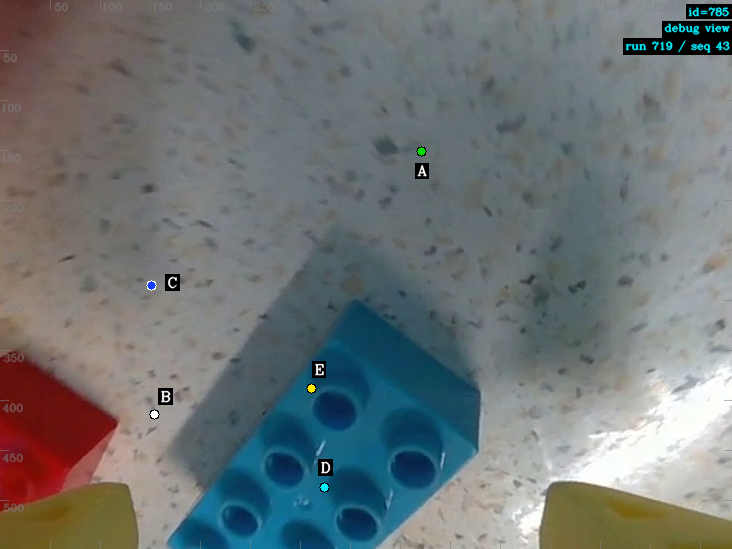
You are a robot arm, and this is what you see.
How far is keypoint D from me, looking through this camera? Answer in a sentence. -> The distance between the camera and keypoint D comes out to 108 millimetres.
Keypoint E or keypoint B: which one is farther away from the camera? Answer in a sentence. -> Ranking keypoint E and keypoint B by depth, the farther comes out as keypoint B.
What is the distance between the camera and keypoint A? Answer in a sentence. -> The camera is separated from keypoint A by 105 millimetres.
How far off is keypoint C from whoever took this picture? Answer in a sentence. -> As far as I can tell, keypoint C is 124 millimetres from the camera.
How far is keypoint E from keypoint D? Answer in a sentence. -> Measured point to point, keypoint E and keypoint D are 20 millimetres apart.
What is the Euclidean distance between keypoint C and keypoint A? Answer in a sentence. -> The actual distance between keypoint C and keypoint A is close to 63 millimetres.
